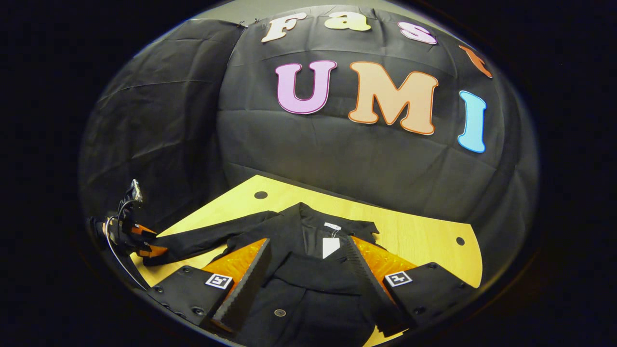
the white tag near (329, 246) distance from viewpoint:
40.2 cm
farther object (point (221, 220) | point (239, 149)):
point (239, 149)
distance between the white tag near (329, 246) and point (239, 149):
76.9 cm
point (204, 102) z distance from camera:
65.0 cm
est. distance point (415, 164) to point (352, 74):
46.5 cm
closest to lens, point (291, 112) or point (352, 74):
point (352, 74)
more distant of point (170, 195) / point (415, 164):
point (170, 195)
